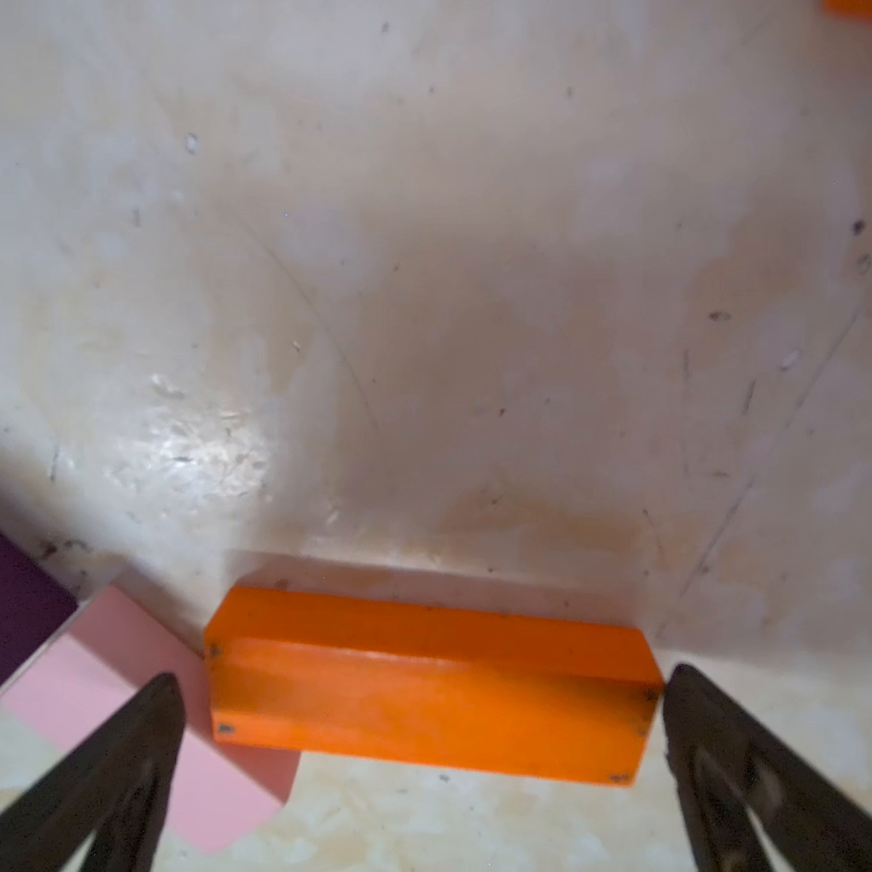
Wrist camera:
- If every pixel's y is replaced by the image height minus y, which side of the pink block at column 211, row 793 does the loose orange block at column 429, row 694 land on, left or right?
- right
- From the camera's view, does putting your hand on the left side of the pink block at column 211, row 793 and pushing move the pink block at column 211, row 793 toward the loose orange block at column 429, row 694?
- yes
